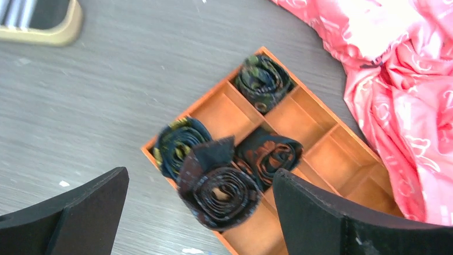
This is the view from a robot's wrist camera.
Q: Gripper needs to go left or right to reach the oval tan tray at (60,36)? Tell me briefly.
A: Left, judging by the image.
Q: Depth estimate for the oval tan tray at (60,36), please. Report lengths in cm. Tell me briefly.
A: Roughly 43.4 cm.
